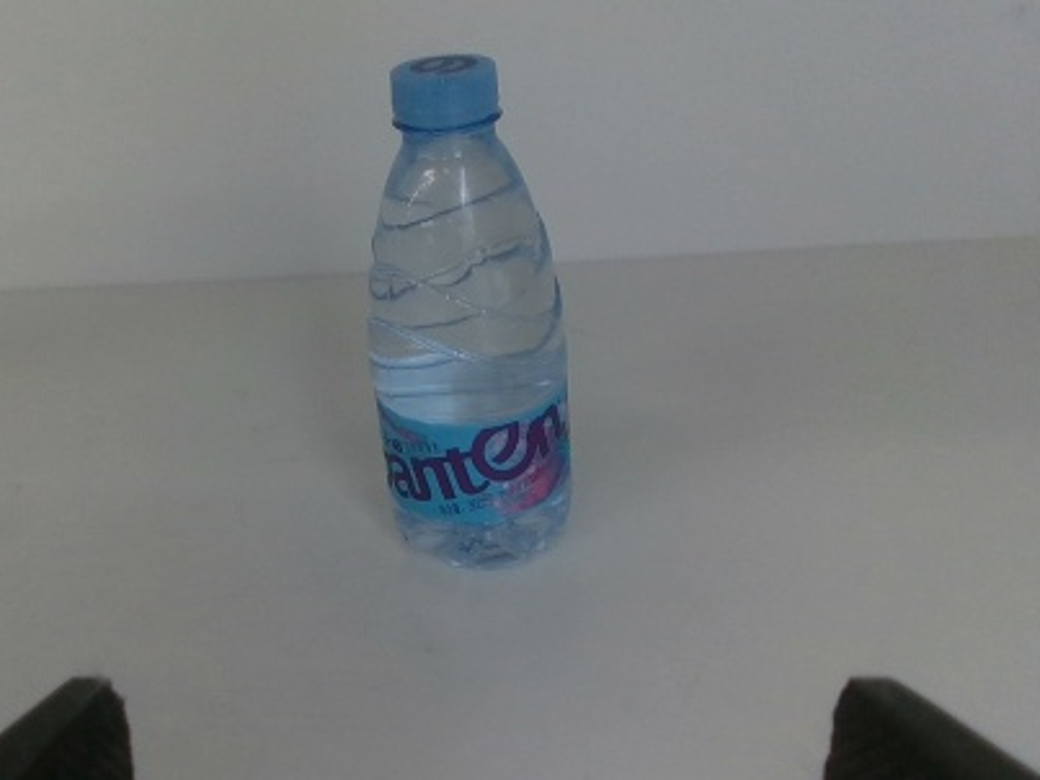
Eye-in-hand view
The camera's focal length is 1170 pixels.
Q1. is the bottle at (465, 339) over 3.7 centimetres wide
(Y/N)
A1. Y.

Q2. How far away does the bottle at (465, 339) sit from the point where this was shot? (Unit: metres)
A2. The camera sees the bottle at (465, 339) at a depth of 0.357 metres.

